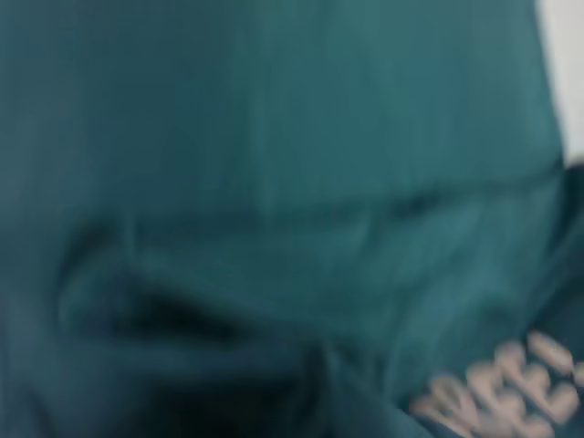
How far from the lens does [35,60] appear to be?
220 mm
